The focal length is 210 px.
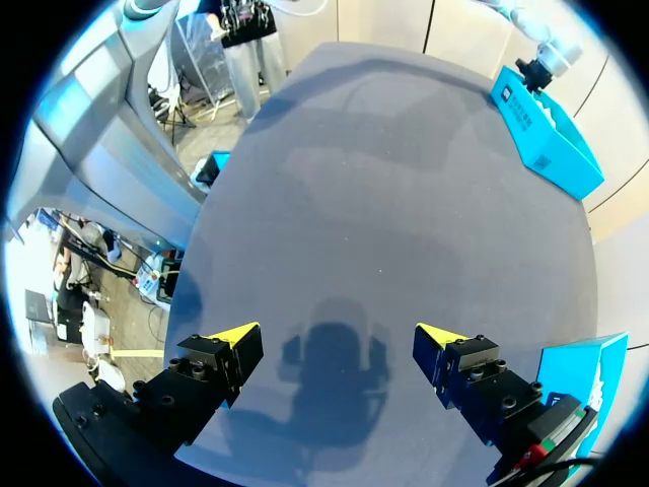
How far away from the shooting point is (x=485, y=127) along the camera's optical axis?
14.71 inches

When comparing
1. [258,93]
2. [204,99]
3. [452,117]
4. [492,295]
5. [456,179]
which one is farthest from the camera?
[204,99]

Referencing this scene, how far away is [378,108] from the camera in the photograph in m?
0.382

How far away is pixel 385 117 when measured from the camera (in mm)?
371

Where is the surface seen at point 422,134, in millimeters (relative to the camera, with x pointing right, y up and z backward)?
(165, 227, -354)

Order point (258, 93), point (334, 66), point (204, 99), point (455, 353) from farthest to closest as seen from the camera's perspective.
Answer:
point (204, 99)
point (258, 93)
point (334, 66)
point (455, 353)

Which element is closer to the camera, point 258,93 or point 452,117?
point 452,117

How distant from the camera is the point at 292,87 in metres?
0.422

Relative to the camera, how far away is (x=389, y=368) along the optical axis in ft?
0.766

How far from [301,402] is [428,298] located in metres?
0.216

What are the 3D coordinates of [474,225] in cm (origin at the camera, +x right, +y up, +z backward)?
(21.6, 3.8, -29.1)

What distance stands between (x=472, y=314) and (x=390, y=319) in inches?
4.83

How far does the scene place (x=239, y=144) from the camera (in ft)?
1.175

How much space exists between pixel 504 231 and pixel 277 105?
0.537 metres

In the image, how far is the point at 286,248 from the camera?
0.942 feet

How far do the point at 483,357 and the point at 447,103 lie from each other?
57.8 cm

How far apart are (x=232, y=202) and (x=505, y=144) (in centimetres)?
61.4

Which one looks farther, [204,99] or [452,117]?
[204,99]

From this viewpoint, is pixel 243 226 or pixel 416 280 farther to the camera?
pixel 243 226

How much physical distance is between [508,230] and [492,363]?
0.339 meters

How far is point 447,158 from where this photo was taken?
0.334 meters

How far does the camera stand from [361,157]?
1.096 feet

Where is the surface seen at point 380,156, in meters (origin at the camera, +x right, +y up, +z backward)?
(0.072, 0.158, -0.335)
